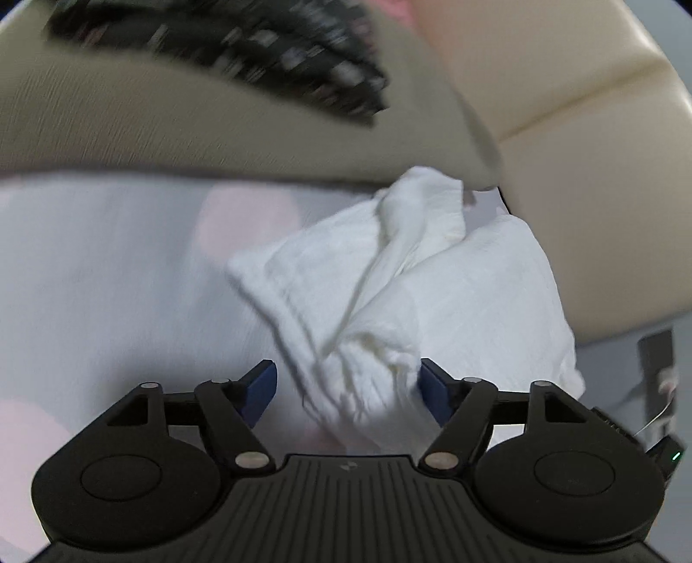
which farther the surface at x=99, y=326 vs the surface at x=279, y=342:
The surface at x=279, y=342.
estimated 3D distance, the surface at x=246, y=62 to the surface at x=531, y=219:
62.6cm.
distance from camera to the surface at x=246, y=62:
13.1cm.
